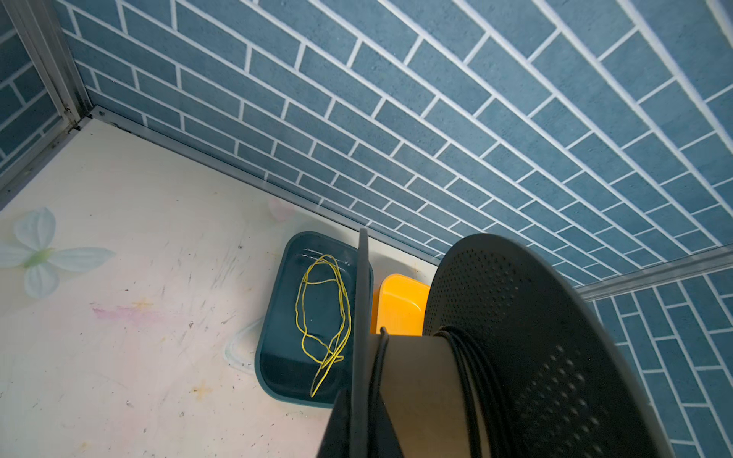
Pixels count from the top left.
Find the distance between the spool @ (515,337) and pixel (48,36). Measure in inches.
Around 24.3 inches.

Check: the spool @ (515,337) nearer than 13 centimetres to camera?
Yes

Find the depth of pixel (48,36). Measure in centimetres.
Maybe 34.9 centimetres.

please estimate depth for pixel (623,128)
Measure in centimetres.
Depth: 36.4 centimetres.

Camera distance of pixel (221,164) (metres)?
Maybe 0.502 metres.

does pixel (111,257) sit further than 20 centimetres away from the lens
Yes

